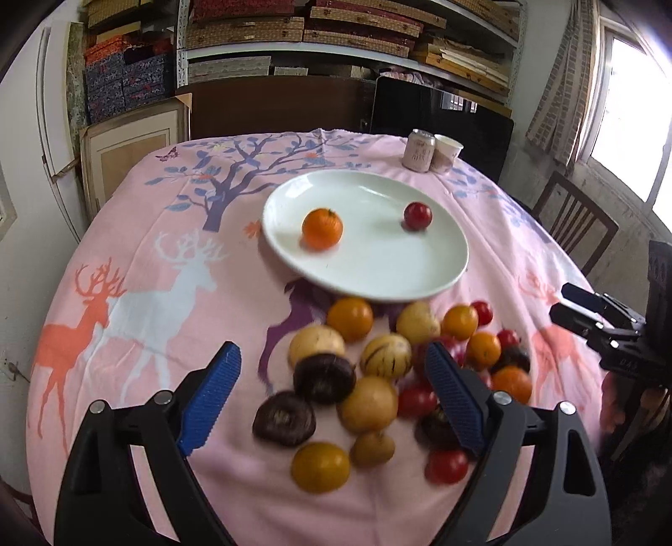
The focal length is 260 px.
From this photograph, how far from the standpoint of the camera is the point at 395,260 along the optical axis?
0.299 meters

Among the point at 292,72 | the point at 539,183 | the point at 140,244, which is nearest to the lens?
the point at 140,244

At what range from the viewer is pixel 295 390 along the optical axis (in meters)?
0.166

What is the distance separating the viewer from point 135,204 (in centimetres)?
32.5

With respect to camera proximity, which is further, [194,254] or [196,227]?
[196,227]

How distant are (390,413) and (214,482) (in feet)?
0.449

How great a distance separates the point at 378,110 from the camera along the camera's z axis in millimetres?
1029

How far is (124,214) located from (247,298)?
0.280 metres

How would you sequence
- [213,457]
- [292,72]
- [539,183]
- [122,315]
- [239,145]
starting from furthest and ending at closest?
[539,183]
[292,72]
[239,145]
[122,315]
[213,457]

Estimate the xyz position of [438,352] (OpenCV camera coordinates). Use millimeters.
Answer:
(46, 32, 102)

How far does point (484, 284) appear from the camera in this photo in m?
0.300

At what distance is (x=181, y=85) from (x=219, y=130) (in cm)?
32.6

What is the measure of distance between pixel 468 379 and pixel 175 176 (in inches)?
20.95

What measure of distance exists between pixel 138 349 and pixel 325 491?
195mm

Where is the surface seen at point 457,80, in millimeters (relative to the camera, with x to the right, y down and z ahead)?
(705, -1107, 1020)

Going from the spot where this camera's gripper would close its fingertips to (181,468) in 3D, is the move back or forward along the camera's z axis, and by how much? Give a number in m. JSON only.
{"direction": "back", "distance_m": 0.090}

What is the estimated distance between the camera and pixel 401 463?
152 millimetres

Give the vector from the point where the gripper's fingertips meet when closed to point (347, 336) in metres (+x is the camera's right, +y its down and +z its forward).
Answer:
(0.012, 0.015, 0.082)

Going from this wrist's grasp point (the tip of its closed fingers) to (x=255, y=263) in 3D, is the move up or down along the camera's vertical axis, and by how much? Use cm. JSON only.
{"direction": "up", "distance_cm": 4.9}

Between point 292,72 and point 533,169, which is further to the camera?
point 533,169

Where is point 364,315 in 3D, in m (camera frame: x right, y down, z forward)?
(0.027, 0.032, 0.213)

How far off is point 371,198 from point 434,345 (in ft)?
1.037

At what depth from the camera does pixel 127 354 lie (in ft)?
0.568

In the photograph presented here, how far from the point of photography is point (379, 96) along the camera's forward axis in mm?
982

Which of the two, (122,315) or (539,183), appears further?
(539,183)

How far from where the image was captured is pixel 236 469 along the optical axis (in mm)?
132

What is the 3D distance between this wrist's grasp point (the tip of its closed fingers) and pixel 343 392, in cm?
5.7
